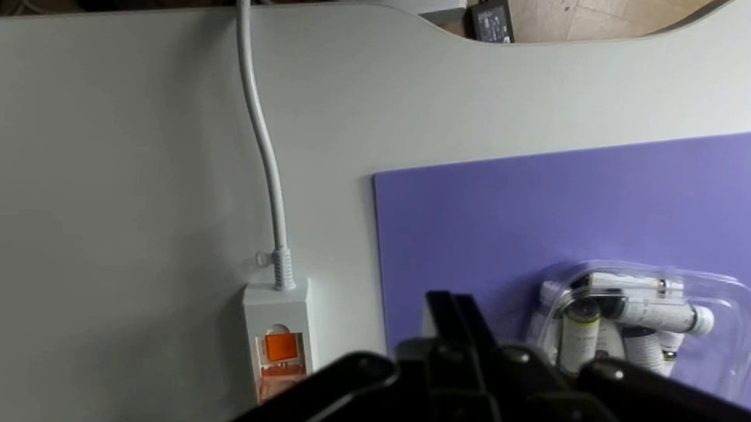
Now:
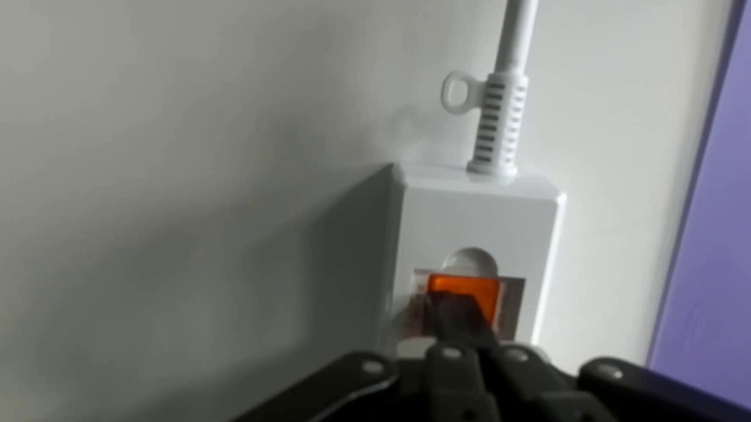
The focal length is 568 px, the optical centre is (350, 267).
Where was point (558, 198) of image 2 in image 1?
[305, 300]
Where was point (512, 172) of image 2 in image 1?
[293, 287]
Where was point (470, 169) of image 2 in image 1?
[274, 288]
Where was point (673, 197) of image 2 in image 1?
[374, 278]
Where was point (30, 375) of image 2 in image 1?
[92, 409]
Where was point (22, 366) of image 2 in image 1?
[88, 405]
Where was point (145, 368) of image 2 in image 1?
[150, 395]
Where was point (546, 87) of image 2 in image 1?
[305, 243]
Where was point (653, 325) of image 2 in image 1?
[383, 333]
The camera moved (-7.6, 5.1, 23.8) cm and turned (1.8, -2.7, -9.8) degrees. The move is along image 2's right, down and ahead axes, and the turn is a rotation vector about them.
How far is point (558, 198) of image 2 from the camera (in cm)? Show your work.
Same point in image 1: (305, 300)
Lens distortion: small
Corrected for the turn = (305, 300) rotated by (-1.8, 2.7, 9.8) degrees = (325, 312)
Disparity in x = 325 - 558 = -233 px
Pixels from centre = 325 - 350 = -25 px
Depth = (focal length · move right - pixels from centre · move ahead) / disparity = (568 · (-7.6) - (-25) · 23.8) / (-233) = (-4316.8 - (-595)) / (-233) = -3721.8 / (-233) = 16.0 cm
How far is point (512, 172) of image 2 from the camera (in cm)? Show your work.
Same point in image 1: (293, 287)
Lens distortion: small
Corrected for the turn = (293, 287) rotated by (-1.8, 2.7, 9.8) degrees = (316, 297)
Disparity in x = 316 - 512 = -196 px
Pixels from centre = 316 - 350 = -34 px
Depth = (focal length · move right - pixels from centre · move ahead) / disparity = (568 · (-7.6) - (-34) · 23.8) / (-196) = (-4316.8 - (-809.2)) / (-196) = -3507.6 / (-196) = 17.9 cm
